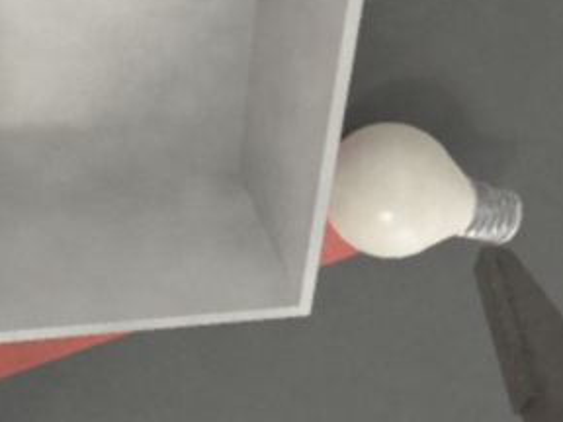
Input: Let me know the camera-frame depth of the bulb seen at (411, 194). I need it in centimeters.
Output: 30.0 centimetres.
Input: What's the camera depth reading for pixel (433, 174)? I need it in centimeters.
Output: 30.3 centimetres.
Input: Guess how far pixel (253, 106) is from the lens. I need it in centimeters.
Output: 30.2 centimetres.
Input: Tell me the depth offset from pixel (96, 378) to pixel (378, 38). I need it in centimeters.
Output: -5.9 centimetres.
